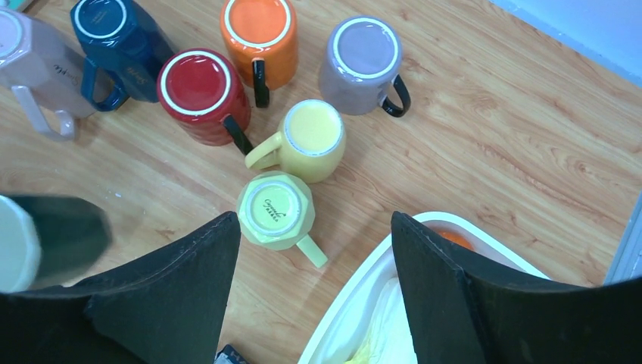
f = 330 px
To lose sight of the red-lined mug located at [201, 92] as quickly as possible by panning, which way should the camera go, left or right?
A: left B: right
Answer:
B
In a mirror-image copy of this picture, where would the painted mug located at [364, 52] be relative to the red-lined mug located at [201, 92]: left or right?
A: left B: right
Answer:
A
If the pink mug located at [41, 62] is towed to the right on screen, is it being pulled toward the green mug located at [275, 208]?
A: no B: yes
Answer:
B
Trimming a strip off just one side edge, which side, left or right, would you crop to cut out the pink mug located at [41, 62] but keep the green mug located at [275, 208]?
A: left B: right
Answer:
A
